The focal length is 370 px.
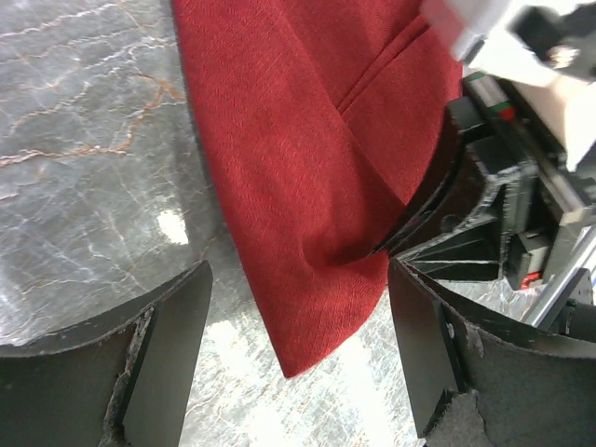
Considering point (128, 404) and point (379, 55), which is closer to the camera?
point (128, 404)

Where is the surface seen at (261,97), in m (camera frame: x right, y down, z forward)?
(-0.022, -0.065, 0.187)

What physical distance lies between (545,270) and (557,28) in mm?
125

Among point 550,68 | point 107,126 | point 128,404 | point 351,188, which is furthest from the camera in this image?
point 351,188

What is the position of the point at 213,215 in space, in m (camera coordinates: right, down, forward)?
(-0.046, -0.005, 0.186)

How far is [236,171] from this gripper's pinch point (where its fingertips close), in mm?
61

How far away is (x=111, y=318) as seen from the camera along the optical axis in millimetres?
88

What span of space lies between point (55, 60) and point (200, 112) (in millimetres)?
59

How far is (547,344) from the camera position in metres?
0.067

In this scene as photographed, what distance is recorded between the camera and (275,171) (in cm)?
19.0

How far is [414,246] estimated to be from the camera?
0.195m

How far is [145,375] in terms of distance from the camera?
8.7cm

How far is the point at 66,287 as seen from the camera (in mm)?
148

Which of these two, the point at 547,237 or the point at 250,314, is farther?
the point at 250,314

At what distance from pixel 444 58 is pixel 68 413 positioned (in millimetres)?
291

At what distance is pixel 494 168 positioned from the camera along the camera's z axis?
138mm

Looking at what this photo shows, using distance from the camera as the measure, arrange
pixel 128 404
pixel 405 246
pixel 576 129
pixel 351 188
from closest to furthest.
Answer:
pixel 128 404
pixel 576 129
pixel 405 246
pixel 351 188

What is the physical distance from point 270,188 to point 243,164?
18 mm

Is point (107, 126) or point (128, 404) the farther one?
point (107, 126)

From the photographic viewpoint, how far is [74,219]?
0.149m

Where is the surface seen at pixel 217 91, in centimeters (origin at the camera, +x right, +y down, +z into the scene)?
(-4.1, -6.4, 17.6)

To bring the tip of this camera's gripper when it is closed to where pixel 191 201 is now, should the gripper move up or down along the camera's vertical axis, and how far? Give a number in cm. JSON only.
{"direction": "up", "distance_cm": 3.0}

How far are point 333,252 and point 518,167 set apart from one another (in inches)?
4.33

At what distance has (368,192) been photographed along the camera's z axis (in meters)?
0.236

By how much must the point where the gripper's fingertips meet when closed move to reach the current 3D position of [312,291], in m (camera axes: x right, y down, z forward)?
(0.006, 0.016, 0.041)

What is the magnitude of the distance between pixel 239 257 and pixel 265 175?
0.043 meters

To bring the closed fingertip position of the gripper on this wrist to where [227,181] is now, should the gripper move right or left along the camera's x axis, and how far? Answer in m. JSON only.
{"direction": "left", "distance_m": 0.035}
